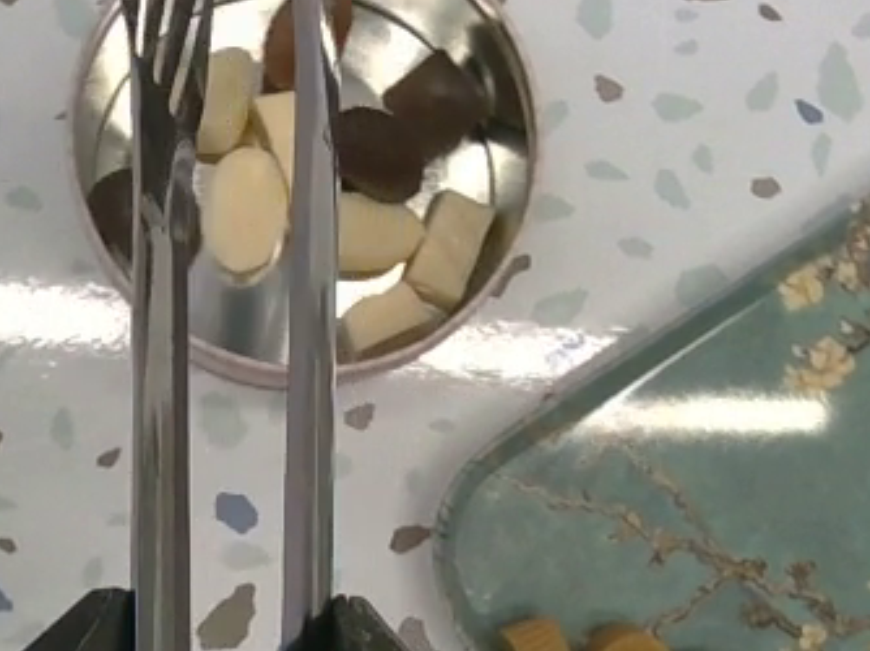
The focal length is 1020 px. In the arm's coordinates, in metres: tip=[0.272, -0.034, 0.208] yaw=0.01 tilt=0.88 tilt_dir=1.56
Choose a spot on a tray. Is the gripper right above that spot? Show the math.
Tray: pixel (832, 483)
Where the gripper would land: (235, 536)
Gap right in the picture ≈ 0.205 m
Gap up in the picture ≈ 0.019 m
Picture right, in the arm's axes = (cos(yaw), sin(yaw)) = (cos(0.01), sin(0.01)) = (1.000, 0.010)
Picture up, in the arm's axes = (-sin(yaw), cos(yaw)) = (-0.010, 1.000)
Move = gap right × picture right + gap up × picture up = 0.205 × (1.000, 0.010) + 0.019 × (-0.010, 1.000) = (0.205, 0.021) m
Goal = tip + move = (0.272, -0.034) + (0.205, 0.021) = (0.477, -0.013) m
Length of the move = √(0.205² + 0.021²) = 0.206 m
Lined up (within 0.02 m)? 0.206 ≥ 0.02, so no
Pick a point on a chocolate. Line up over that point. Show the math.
Chocolate: pixel (381, 165)
Where the gripper would land: (235, 536)
Gap right in the picture ≈ 0.045 m
Gap up in the picture ≈ 0.119 m
Picture right, in the arm's axes = (cos(yaw), sin(yaw)) = (cos(0.01), sin(0.01)) = (1.000, 0.010)
Picture up, in the arm's axes = (-sin(yaw), cos(yaw)) = (-0.010, 1.000)
Move = gap right × picture right + gap up × picture up = 0.045 × (1.000, 0.010) + 0.119 × (-0.010, 1.000) = (0.044, 0.119) m
Goal = tip + move = (0.272, -0.034) + (0.044, 0.119) = (0.316, 0.085) m
Length of the move = √(0.044² + 0.119²) = 0.127 m
Lined up already (within 0.02 m)? 0.127 ≥ 0.02, so no
